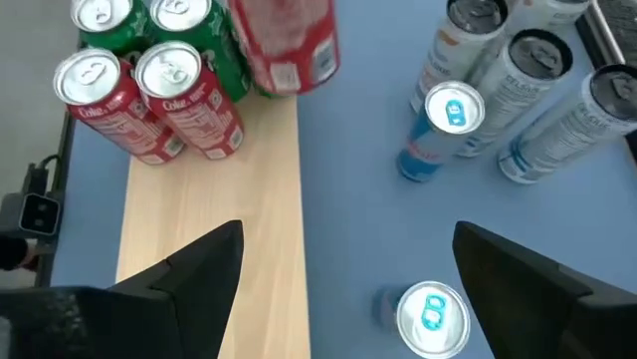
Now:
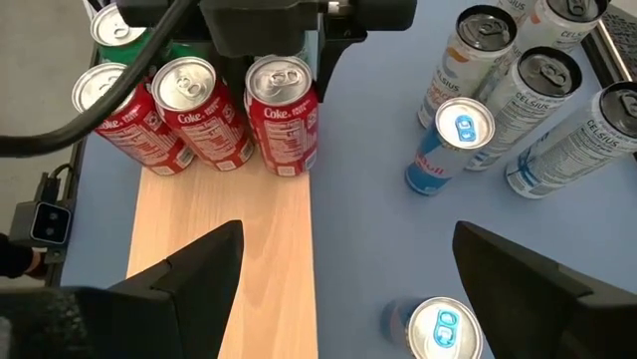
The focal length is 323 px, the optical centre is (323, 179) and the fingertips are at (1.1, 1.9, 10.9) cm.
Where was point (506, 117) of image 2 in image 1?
[497, 101]
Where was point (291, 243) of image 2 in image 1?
[281, 233]
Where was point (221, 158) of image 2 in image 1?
[210, 145]
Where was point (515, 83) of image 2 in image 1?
[506, 66]
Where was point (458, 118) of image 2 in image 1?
[448, 102]
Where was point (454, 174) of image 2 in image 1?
[446, 160]
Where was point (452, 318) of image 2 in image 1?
[440, 302]
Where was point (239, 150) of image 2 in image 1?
[228, 137]
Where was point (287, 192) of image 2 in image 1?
[277, 181]
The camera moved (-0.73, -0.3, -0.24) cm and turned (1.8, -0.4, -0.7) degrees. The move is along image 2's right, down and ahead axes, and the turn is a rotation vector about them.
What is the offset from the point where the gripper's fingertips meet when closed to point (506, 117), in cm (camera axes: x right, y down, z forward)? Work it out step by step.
Same point in image 1: (497, 101)
Lens distortion: small
Corrected for the turn = (497, 101) rotated by (-1.8, 0.4, 0.7) degrees = (500, 114)
Disparity in x = 500 − 506 = -6 px, too small to triangulate
Depth by eye ≈ 30.6 cm
Right of the camera ≈ 17.5 cm
Down from the camera ≈ -6.0 cm
Offset = (right, down, depth) − fingertips = (17.5, -6.0, 30.6) − (1.1, 1.9, 10.9) = (16.4, -7.9, 19.7) cm
Between the fingers? no
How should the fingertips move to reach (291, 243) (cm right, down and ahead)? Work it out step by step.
Same point in image 1: (281, 233)
Lens distortion: small
Corrected for the turn = (281, 233) rotated by (-1.8, 0.4, 0.7) degrees = (282, 243)
Disparity in x = 282 − 291 = -9 px, too small to triangulate
Depth by eye ≈ 34.0 cm
Right of the camera = (x − centre x) × depth / focal length = (291 − 323) × 34.0 / 323 = -3.4 cm
Down from the camera = (y − centre y) × depth / focal length = (243 − 179) × 34.0 / 323 = 6.7 cm
Offset = (right, down, depth) − fingertips = (-3.4, 6.7, 34.0) − (1.1, 1.9, 10.9) = (-4.5, 4.8, 23.1) cm
Between the fingers? no
